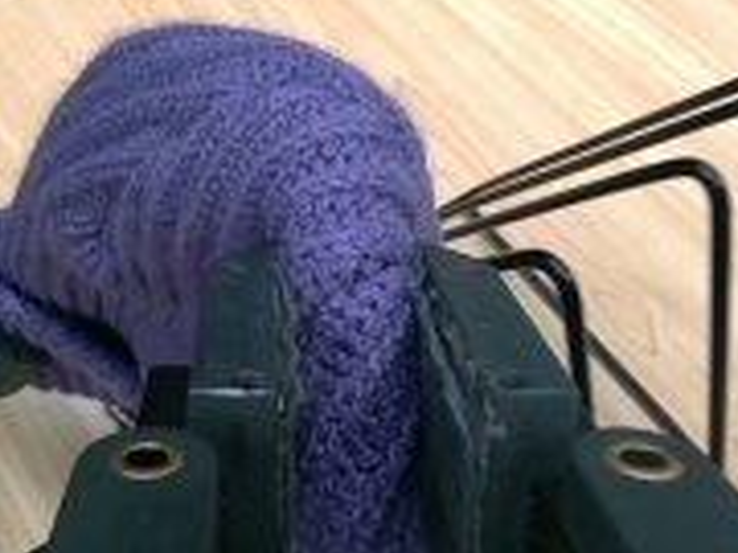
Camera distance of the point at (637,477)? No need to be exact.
7 centimeters
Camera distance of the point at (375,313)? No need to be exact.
10 centimeters
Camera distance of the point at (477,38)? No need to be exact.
40 centimeters
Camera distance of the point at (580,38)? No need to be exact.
41 centimeters
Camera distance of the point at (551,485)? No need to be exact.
8 centimeters
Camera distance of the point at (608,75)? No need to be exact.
40 centimeters
